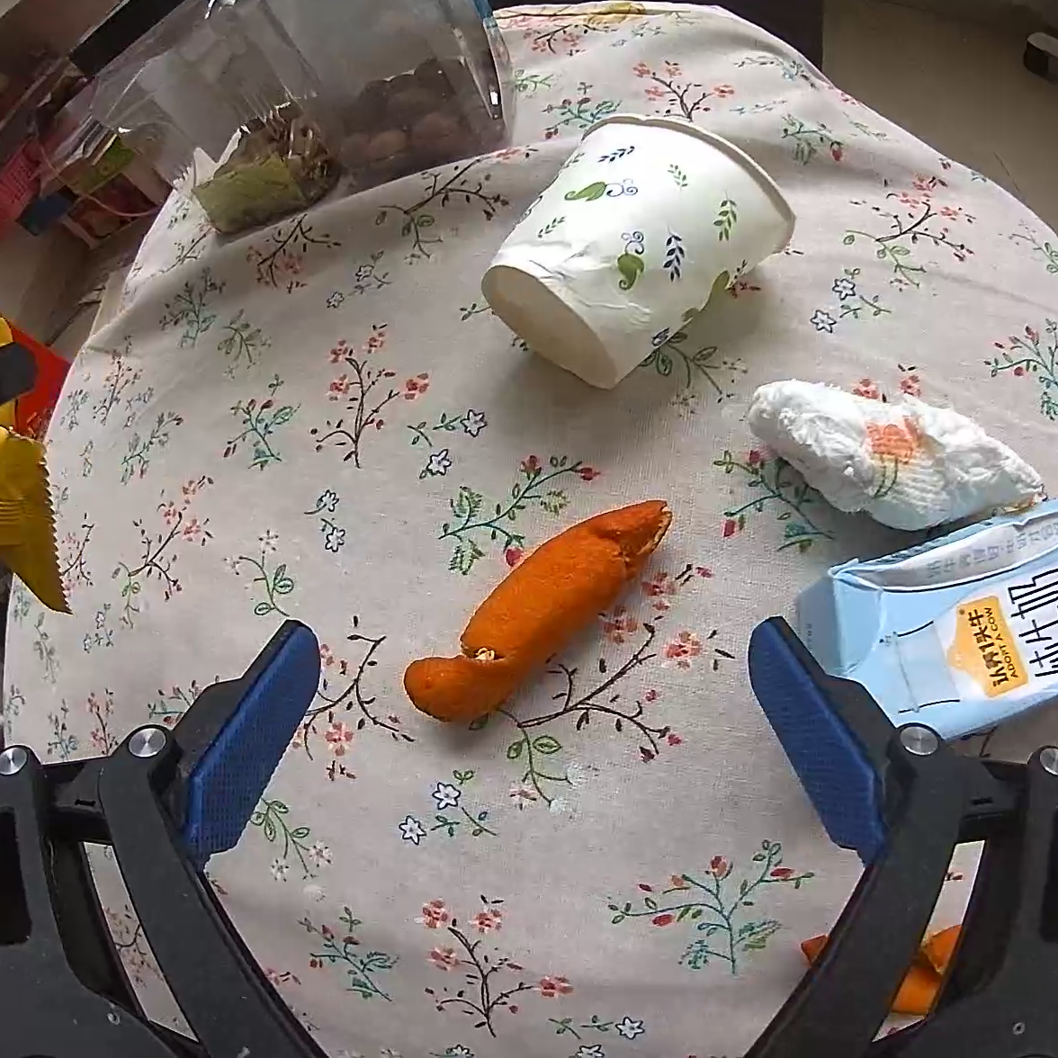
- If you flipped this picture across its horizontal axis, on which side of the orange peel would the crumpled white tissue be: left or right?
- Right
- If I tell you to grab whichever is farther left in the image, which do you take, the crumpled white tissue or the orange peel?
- The orange peel
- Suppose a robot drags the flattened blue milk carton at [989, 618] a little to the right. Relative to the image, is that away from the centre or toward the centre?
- Away from the centre
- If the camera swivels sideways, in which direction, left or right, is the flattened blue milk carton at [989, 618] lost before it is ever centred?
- Left
